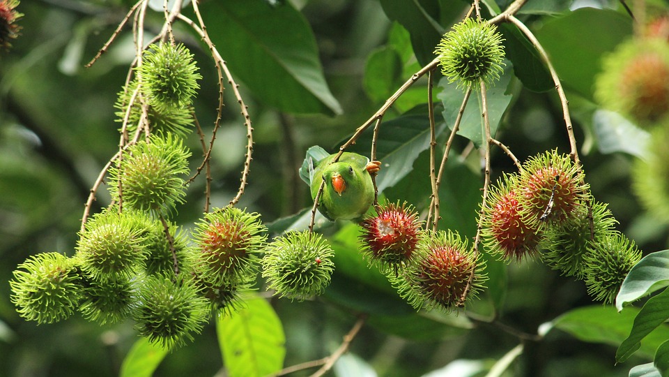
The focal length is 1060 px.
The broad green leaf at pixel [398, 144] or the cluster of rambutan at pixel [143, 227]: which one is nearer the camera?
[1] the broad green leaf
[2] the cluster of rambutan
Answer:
[2]
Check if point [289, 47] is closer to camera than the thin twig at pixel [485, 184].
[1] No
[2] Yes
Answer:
[1]
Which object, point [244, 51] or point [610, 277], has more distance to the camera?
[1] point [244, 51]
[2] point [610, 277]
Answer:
[1]
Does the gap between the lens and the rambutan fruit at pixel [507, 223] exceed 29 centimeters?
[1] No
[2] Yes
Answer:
[2]
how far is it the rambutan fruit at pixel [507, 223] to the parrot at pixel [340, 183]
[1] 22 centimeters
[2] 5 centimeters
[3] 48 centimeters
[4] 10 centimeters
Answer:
[4]
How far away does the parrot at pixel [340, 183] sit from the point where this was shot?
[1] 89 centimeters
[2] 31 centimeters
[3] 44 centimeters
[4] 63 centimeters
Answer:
[4]
